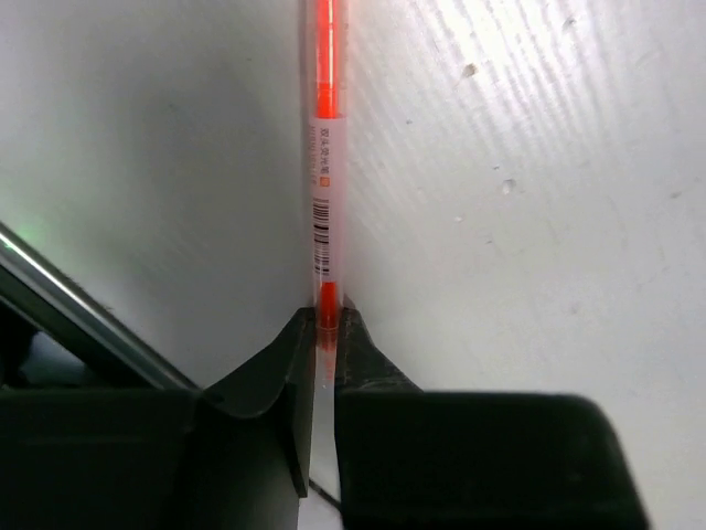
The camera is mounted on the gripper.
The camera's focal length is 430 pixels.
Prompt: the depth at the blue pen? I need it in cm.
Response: Blue pen not found

Prompt: Please tell me the depth of the orange pen as seen from the camera. I need it in cm.
Response: 12.4

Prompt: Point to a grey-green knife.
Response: No grey-green knife in this image

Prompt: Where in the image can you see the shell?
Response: Not in frame

